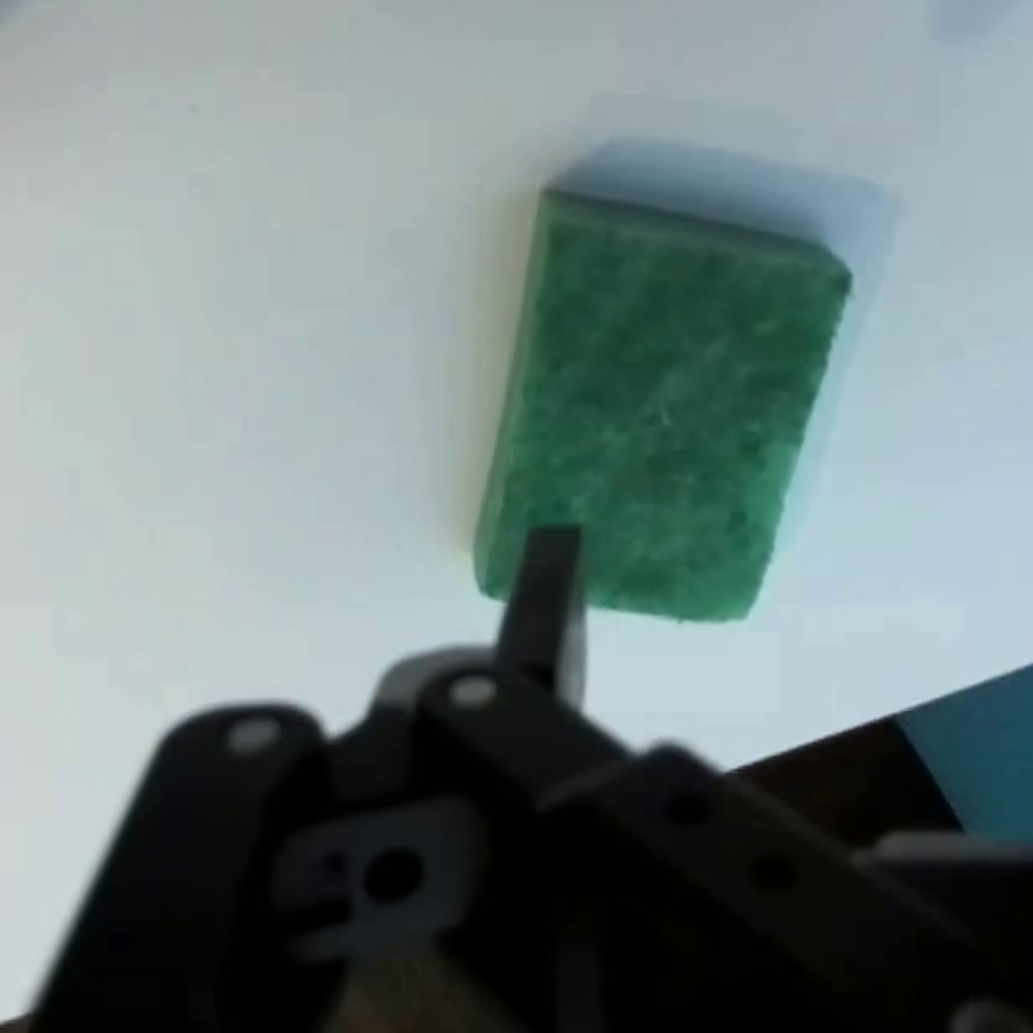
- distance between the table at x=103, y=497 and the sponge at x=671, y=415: 11.7 centimetres
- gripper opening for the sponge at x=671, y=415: 6.2 centimetres
